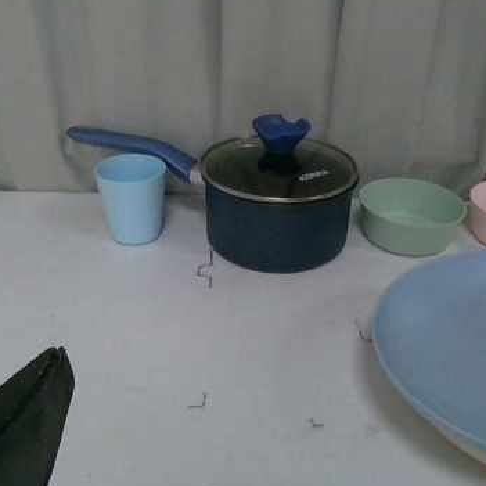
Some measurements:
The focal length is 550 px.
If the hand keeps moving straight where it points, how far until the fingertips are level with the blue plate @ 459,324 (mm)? 305 mm
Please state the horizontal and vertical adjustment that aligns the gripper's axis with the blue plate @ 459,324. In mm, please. Right by 190 mm / down by 242 mm
